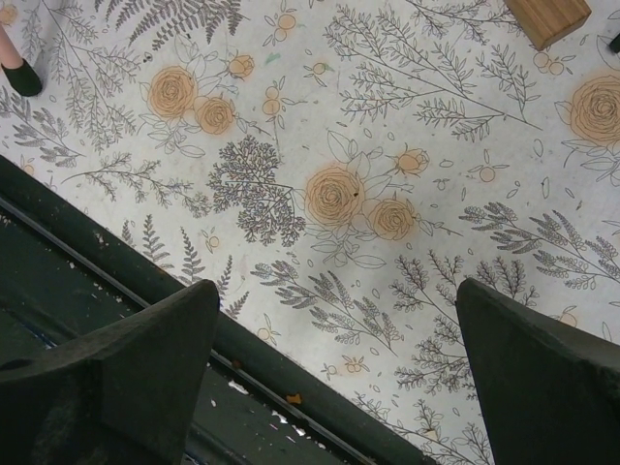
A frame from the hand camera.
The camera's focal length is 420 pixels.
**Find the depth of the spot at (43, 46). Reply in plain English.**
The depth of the spot at (43, 46) is 13.9 inches.

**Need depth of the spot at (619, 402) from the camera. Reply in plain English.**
The depth of the spot at (619, 402) is 2.3 inches.

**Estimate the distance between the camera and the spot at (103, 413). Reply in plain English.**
The spot at (103, 413) sits 3.2 inches from the camera.

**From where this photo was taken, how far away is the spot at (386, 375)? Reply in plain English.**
The distance between the lens and the spot at (386, 375) is 10.3 inches.

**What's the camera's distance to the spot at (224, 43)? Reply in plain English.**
From the viewpoint of this photo, the spot at (224, 43) is 12.1 inches away.

